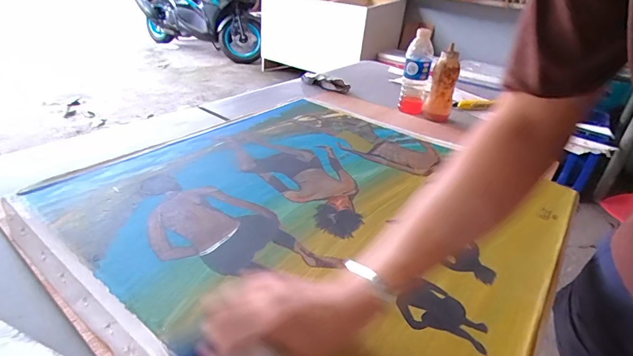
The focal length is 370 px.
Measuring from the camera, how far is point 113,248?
43.4 centimetres

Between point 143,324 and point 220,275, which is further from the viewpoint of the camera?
point 220,275

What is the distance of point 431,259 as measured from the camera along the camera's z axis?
0.344m

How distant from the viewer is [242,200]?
538 mm

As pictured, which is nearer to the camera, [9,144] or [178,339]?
[178,339]

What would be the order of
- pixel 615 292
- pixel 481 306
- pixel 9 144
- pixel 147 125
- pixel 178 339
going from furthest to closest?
pixel 9 144, pixel 147 125, pixel 615 292, pixel 481 306, pixel 178 339

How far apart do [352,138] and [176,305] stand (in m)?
0.479

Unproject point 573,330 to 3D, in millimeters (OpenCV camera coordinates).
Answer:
(356, 211, 508)

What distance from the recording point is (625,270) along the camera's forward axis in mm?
451

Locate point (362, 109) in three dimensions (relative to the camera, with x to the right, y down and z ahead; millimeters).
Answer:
(115, -174, 925)

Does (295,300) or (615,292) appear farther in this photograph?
(615,292)

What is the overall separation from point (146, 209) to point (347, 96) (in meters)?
0.657

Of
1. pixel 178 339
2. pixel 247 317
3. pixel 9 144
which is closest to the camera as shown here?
pixel 247 317

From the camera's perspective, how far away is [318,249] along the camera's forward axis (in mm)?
462

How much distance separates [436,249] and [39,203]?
1.662 feet

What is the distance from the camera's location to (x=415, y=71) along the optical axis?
0.888m

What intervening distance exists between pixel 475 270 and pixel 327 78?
720 mm

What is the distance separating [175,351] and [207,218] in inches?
7.76

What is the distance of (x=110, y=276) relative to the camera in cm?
39.7

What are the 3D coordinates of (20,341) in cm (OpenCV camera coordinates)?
(-25.5, 14.0, 31.5)

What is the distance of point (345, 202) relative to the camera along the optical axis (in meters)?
0.550

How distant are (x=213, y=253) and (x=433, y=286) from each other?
0.855ft

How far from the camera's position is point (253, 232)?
479 mm
